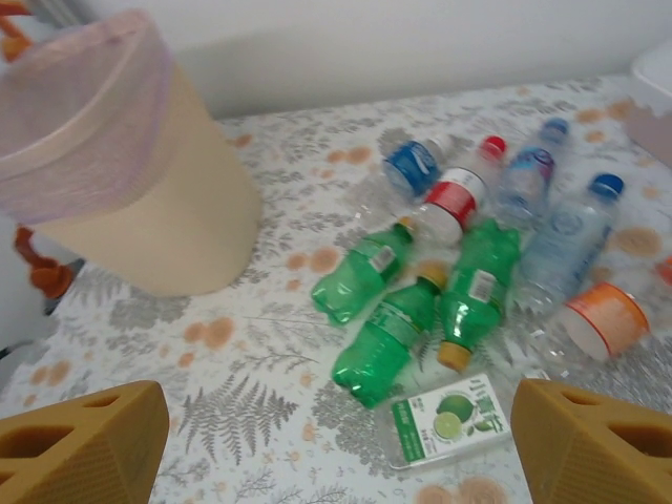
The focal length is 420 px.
- Quick check: if the gripper pushes 20 centimetres straight ahead, do the fingertips stop short of the lime-labelled bottle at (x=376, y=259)?
- yes
- Are the parallel jaws to the left of the lime-labelled bottle?
- yes
- Tell me if the gripper is on the right or left side of the green lime label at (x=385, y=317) as shown in the photo.
- left
- Would a 40 centimetres advance of the gripper push its fingertips past the spot where they're even with the green lime label?
- yes
